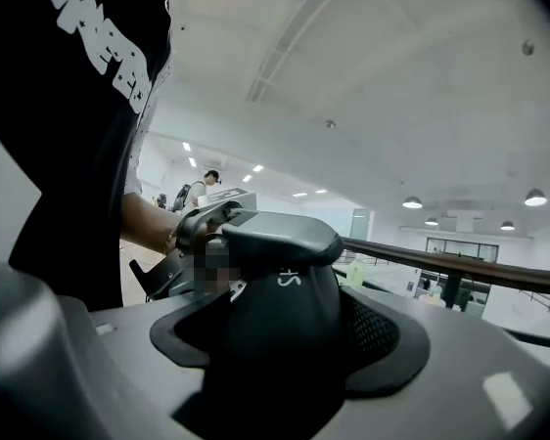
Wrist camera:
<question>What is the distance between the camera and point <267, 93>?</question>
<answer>Approx. 2321 mm</answer>
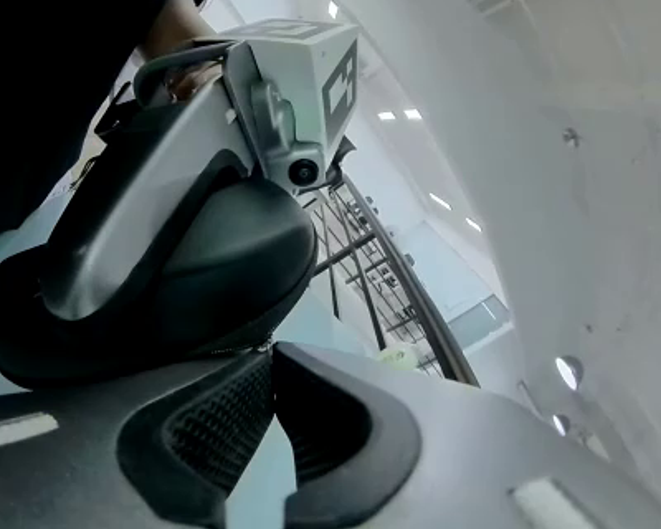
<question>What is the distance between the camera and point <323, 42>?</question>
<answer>Approx. 99 mm</answer>
